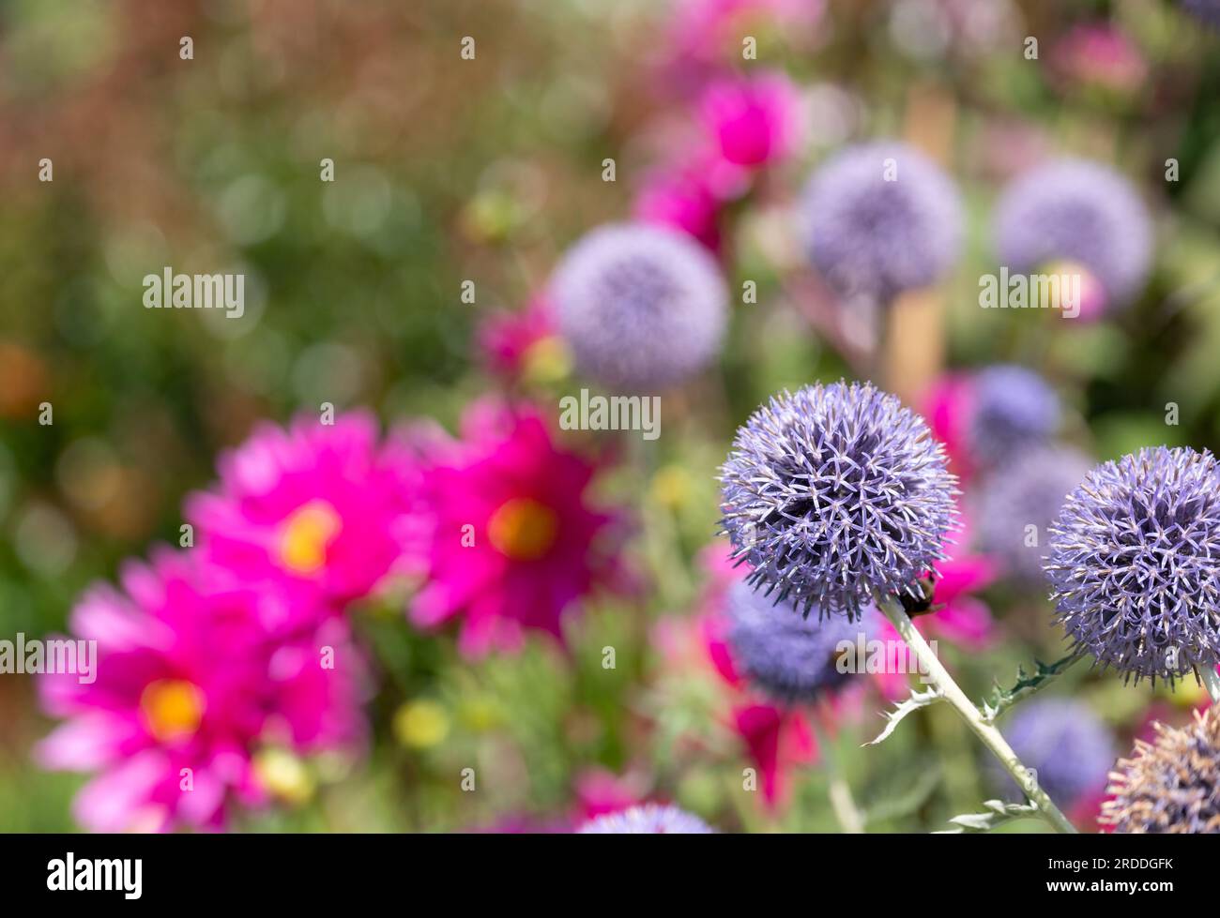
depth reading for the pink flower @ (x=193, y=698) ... 489 millimeters
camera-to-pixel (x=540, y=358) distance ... 534 millimeters
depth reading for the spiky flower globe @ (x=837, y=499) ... 328 millimeters
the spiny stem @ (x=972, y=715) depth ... 306 millimeters
